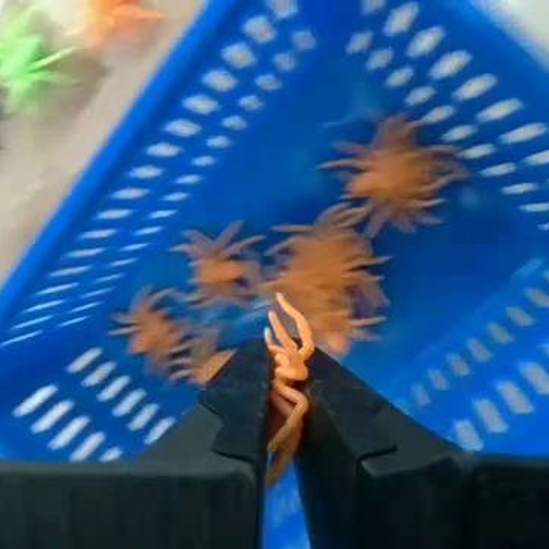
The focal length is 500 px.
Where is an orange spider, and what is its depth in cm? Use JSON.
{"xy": [404, 168], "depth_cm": 14.0}
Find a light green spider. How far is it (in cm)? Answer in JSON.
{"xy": [19, 58], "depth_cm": 16.4}
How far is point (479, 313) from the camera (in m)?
0.143
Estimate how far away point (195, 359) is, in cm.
16.9
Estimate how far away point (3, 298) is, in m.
0.122
